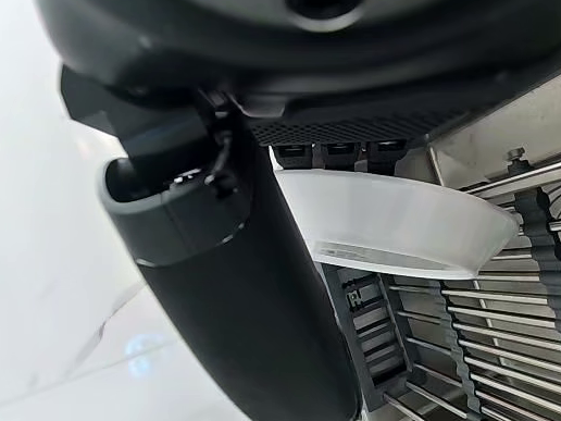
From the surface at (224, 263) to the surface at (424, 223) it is 9.4 centimetres.
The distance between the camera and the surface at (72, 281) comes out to 42.2 centimetres.
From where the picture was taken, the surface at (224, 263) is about 5.3 centimetres away.
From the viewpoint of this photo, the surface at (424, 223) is 12.2 centimetres away.
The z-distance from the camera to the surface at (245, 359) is 6.0 centimetres.
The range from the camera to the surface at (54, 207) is 43.1 centimetres.
